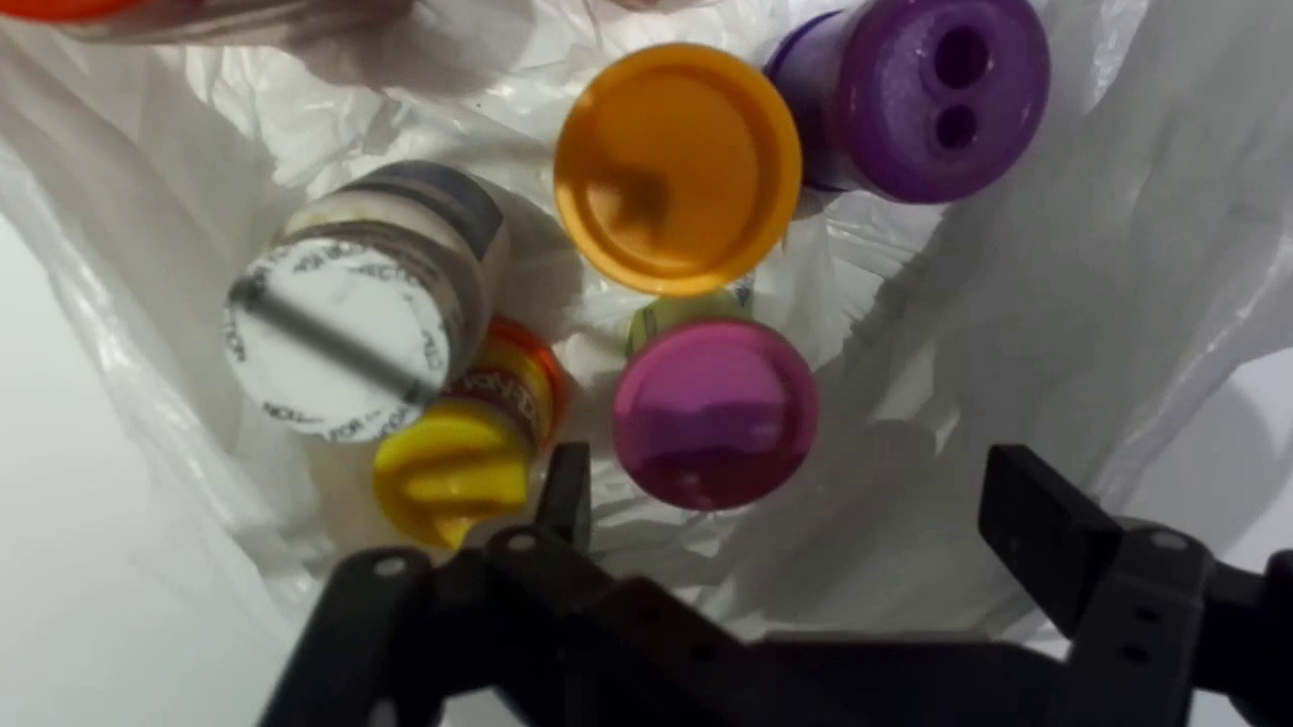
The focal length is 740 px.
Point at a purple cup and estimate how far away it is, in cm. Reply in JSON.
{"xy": [715, 392], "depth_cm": 17.3}
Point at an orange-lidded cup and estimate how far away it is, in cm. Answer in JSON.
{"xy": [680, 168], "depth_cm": 15.2}
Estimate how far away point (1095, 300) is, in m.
0.18
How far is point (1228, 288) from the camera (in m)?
0.15
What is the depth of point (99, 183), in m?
0.14
